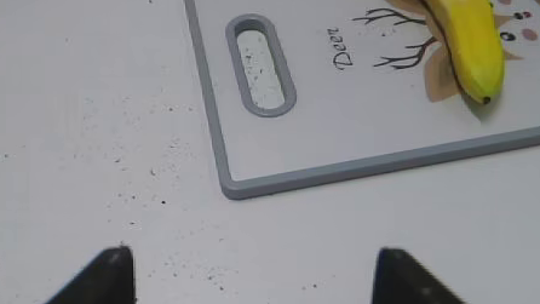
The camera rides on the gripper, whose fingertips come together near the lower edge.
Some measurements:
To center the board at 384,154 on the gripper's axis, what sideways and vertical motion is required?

Move 92mm to the right and 80mm down.

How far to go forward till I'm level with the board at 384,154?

Roughly 272mm ahead of the tips.

